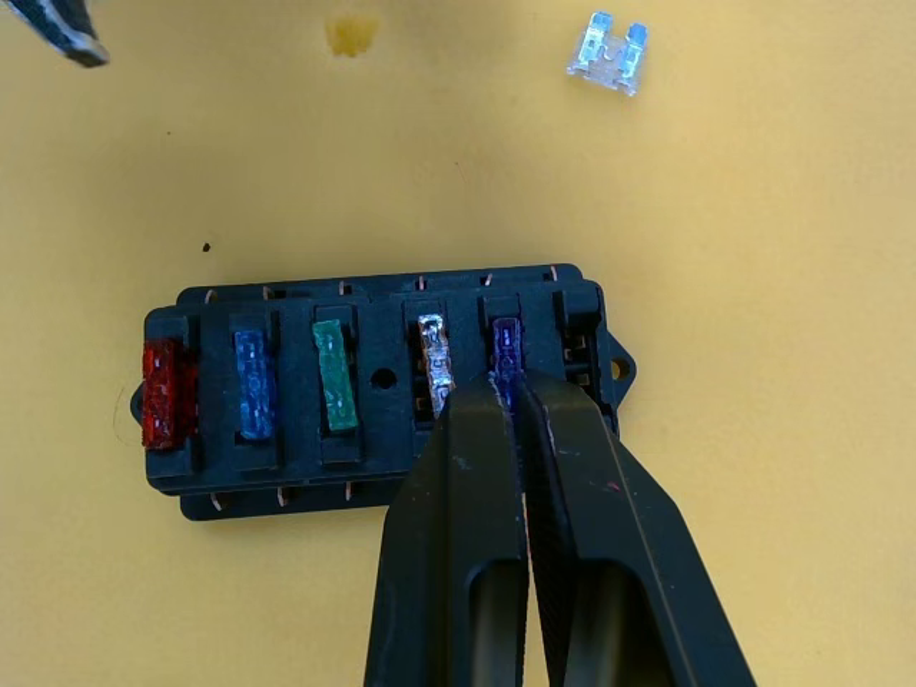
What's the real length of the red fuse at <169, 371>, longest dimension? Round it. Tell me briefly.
I'd put the red fuse at <169, 371> at 2 cm.
